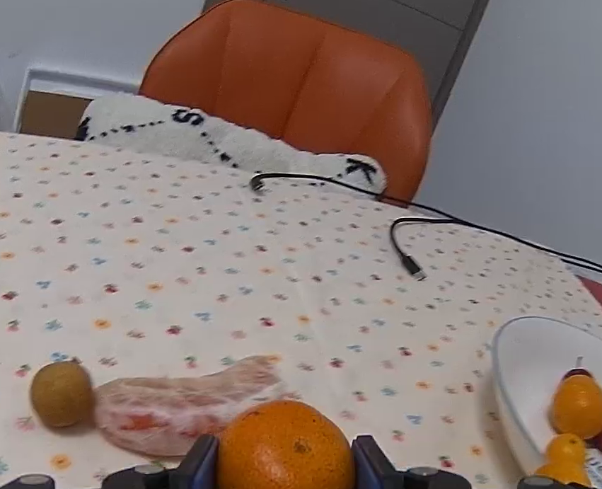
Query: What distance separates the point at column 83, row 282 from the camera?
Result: roughly 0.266 m
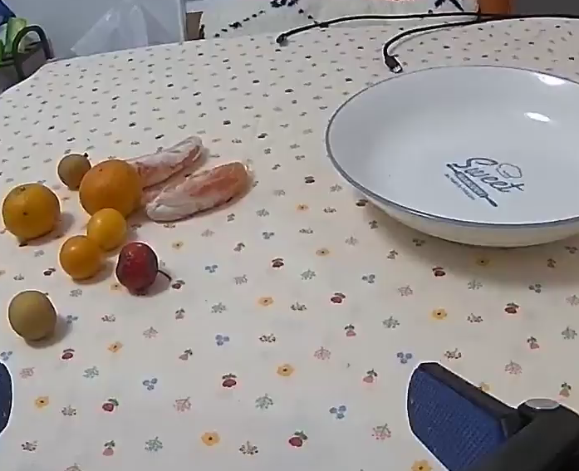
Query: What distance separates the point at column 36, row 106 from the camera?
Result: roughly 0.593 m
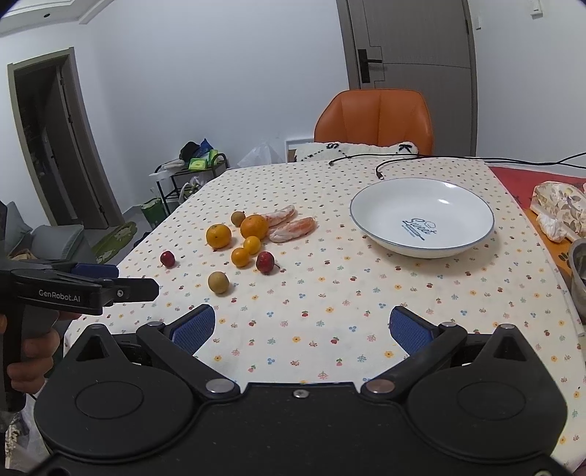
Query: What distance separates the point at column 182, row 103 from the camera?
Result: roughly 1.825 m
